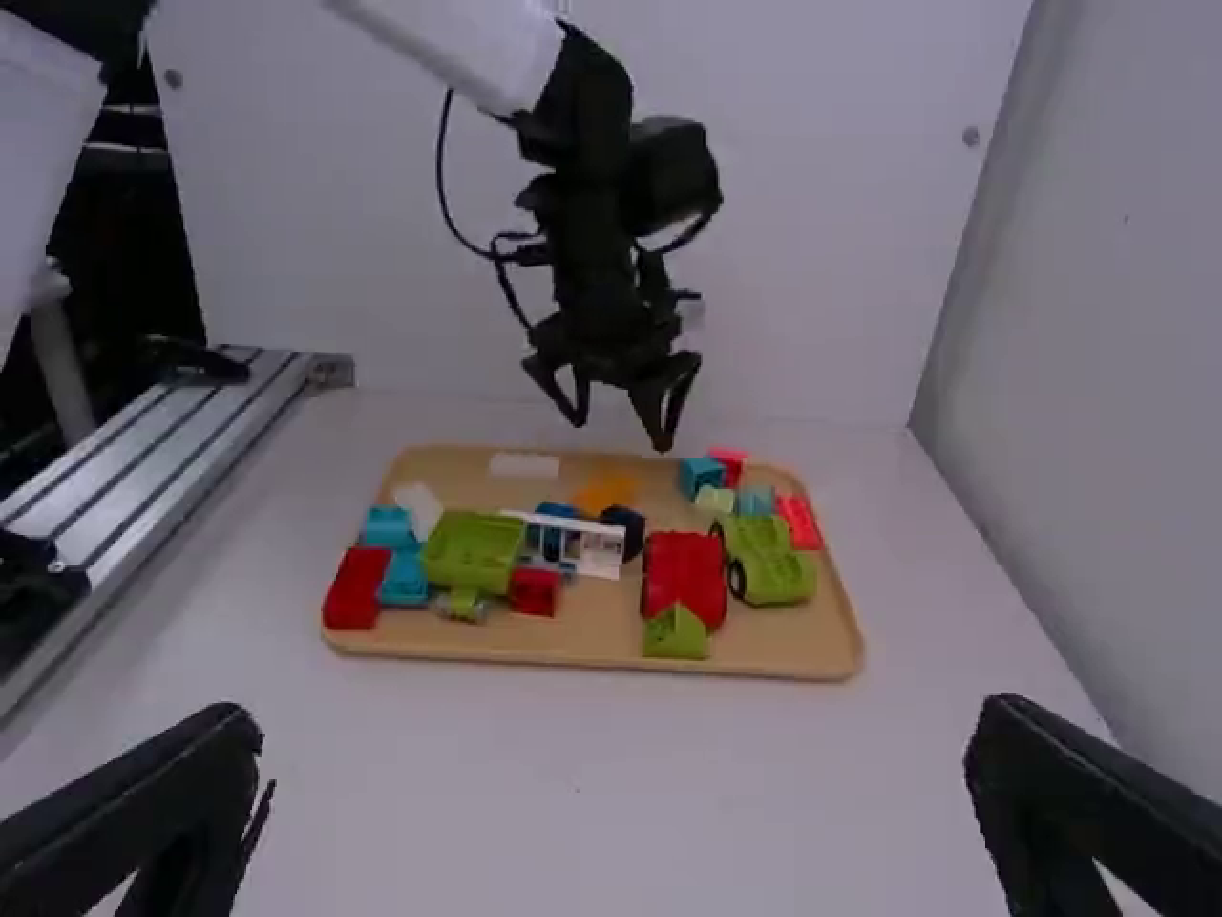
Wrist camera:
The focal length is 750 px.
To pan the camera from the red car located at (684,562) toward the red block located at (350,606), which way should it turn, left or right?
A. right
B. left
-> B.
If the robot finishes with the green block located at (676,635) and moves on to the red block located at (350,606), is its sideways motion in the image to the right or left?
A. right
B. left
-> B.
